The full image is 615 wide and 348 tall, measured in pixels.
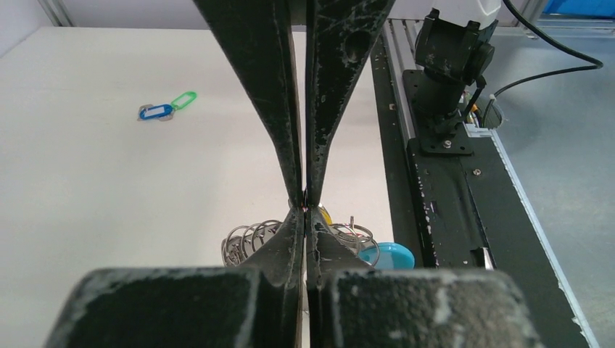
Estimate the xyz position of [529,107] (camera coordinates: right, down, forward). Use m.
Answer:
(0.348, -0.110, 0.493)

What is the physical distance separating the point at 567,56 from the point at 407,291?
2.565ft

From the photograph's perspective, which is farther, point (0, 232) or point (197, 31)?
point (197, 31)

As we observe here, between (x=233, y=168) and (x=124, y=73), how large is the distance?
32.3 centimetres

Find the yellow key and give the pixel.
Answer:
(324,214)

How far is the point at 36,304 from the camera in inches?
11.81

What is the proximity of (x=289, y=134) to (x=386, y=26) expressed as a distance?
65.3 centimetres

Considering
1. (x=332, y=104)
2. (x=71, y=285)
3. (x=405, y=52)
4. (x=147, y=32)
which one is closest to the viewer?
(x=332, y=104)

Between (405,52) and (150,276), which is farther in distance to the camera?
(405,52)

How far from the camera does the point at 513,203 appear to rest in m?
0.368

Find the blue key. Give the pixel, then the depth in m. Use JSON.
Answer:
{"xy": [154, 112], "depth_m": 0.477}

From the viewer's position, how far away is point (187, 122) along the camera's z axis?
47.0cm

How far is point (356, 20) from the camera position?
7.8 centimetres

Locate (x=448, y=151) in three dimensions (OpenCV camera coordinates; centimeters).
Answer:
(18.4, -3.4, 41.5)

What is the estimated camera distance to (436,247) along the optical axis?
0.336 meters

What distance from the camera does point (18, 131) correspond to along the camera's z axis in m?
0.456

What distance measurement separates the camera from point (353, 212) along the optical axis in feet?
1.209

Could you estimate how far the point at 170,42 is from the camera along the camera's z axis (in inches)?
24.61

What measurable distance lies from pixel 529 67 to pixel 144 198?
0.675m
